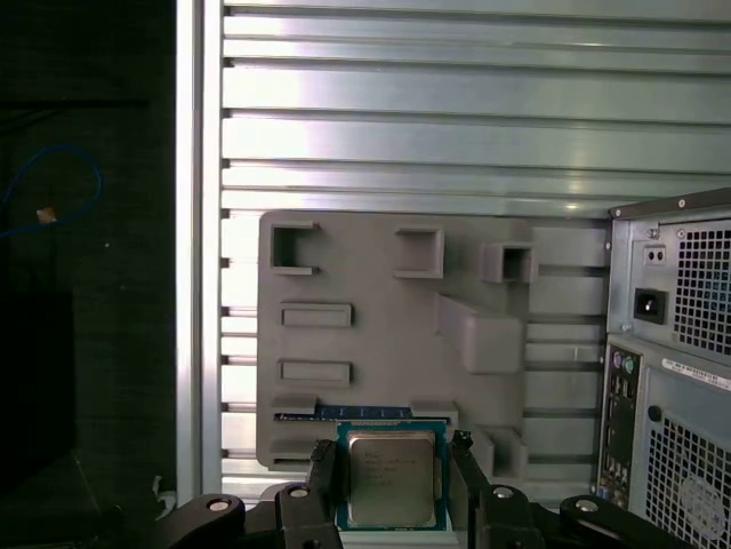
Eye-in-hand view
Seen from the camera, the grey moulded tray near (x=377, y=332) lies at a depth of 366 millimetres.
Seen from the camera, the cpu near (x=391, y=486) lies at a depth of 150 millimetres.
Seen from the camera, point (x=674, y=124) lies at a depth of 364 millimetres.
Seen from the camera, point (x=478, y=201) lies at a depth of 367 millimetres.
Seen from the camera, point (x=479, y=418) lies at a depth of 371 millimetres.
